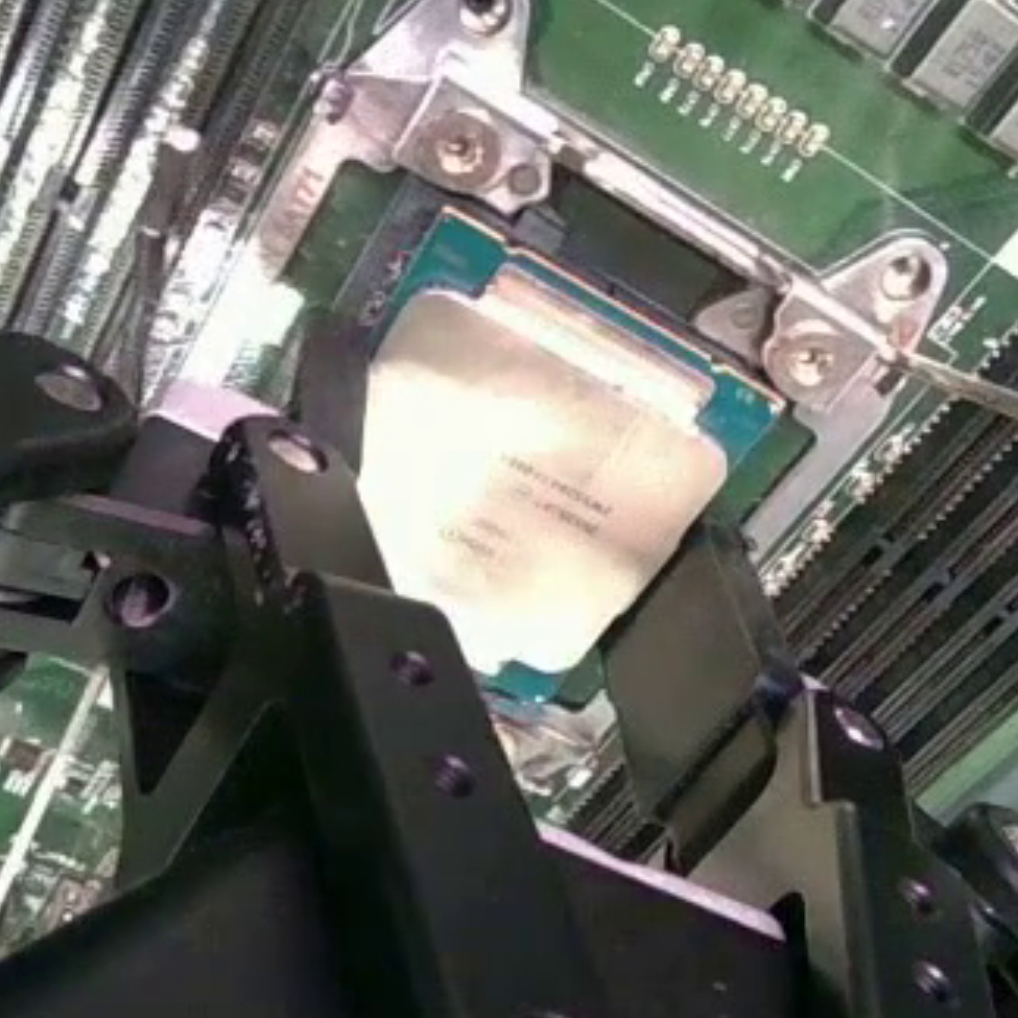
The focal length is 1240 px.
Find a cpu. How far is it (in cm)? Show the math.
Location: (530, 458)
Edges: (371, 367), (669, 558)
Span in the image = √((669 − 371)² + (558 − 367)²) = 354 px
Physical span ≈ 4.3 cm
Distance from the camera = focal length × physical span ÷ span in the image = 1240 × 4.3 ÷ 354 = 15.1 cm
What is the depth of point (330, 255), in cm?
14.3
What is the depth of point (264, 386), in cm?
15.3
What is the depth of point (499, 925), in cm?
6.9
